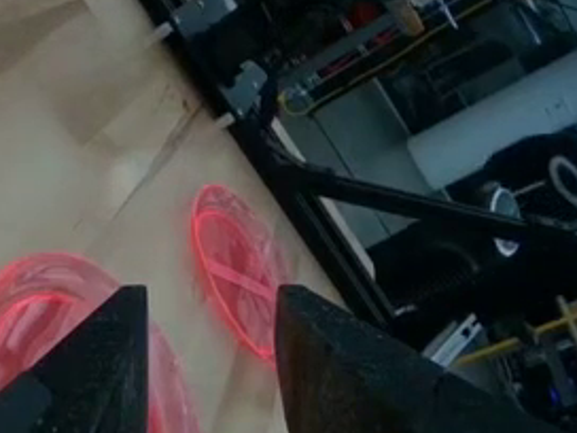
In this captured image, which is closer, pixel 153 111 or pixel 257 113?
pixel 153 111

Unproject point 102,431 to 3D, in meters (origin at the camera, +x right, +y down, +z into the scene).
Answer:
(-0.018, 0.021, 0.065)

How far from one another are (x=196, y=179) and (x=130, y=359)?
0.499m

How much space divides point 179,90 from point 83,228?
0.273 m

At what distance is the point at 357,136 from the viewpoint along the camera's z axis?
15.884 ft

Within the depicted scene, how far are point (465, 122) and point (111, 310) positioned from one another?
4612 millimetres

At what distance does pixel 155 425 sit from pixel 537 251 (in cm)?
48.7

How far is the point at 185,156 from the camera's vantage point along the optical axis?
583mm

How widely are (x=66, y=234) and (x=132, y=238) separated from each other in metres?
0.068

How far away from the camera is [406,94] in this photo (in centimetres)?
474.1

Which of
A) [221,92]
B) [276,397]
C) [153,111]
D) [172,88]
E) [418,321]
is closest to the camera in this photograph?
[276,397]

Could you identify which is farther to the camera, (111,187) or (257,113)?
(257,113)

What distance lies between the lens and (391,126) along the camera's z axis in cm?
484.5

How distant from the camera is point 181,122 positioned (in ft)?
1.990

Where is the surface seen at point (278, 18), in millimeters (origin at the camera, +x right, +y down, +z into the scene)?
(-11, -187, 652)

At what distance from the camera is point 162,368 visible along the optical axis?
0.401 meters

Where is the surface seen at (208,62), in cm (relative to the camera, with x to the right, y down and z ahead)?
(-8.0, -15.3, 67.9)

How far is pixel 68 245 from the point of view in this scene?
37.7cm

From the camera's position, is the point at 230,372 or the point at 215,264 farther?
the point at 215,264

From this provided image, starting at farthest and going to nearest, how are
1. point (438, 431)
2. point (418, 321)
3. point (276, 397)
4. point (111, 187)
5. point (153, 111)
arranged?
point (418, 321) → point (153, 111) → point (276, 397) → point (111, 187) → point (438, 431)

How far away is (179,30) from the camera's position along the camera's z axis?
2.189ft

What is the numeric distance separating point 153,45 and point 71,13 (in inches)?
5.09

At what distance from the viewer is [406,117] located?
4.756 meters
